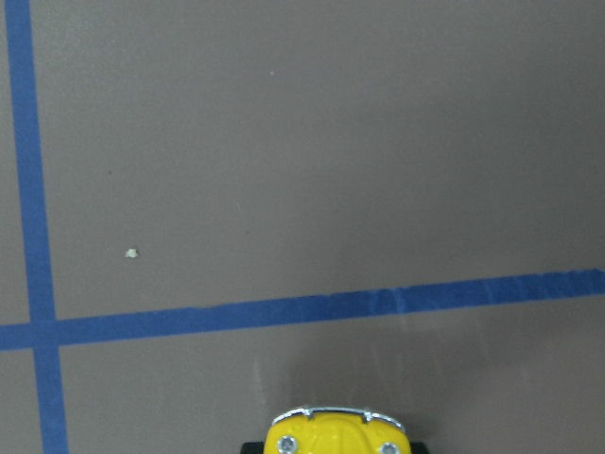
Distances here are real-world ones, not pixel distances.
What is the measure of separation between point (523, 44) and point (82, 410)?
0.227 m

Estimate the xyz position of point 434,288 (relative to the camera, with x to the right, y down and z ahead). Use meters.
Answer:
(0.052, 0.023, 0.172)

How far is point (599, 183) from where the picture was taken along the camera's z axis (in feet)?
0.563

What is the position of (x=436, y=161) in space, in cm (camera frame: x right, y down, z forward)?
(5.3, -2.7, 17.3)

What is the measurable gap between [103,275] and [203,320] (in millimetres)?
44

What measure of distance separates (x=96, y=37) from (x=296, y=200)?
4.12 inches

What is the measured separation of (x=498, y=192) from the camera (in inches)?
6.79

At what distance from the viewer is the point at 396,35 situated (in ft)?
0.573

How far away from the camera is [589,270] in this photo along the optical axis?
0.561 ft

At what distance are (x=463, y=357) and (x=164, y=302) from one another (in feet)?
0.394

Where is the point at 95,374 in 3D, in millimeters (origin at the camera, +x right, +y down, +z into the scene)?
(-83, 58, 174)

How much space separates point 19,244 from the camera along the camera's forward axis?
17.6cm

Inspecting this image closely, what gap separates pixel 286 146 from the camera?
175 mm

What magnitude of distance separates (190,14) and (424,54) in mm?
95

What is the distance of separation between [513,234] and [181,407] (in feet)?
0.484

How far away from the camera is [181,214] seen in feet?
0.574

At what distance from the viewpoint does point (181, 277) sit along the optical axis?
6.87 inches

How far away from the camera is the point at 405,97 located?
0.174 m
